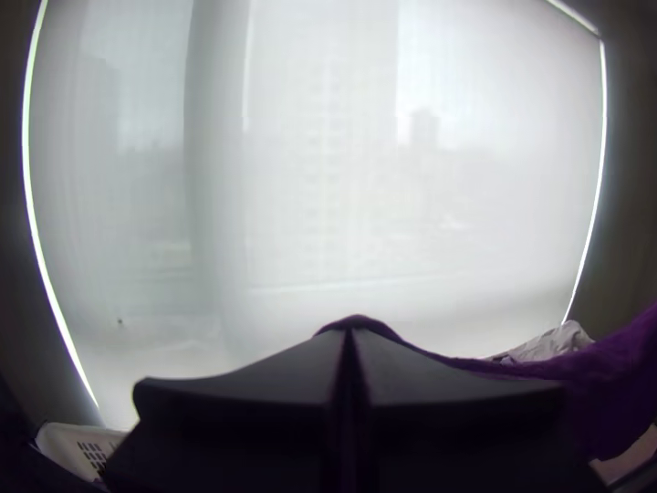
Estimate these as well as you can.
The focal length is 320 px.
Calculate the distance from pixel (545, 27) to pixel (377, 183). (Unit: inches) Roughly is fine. About 32in.
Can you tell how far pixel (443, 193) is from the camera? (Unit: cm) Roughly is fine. About 76cm.
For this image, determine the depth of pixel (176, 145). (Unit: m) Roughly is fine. About 0.61m.
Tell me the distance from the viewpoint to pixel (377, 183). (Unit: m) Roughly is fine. About 0.72m.
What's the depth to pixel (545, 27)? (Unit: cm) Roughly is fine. About 65cm.
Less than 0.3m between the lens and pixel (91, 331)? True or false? False.
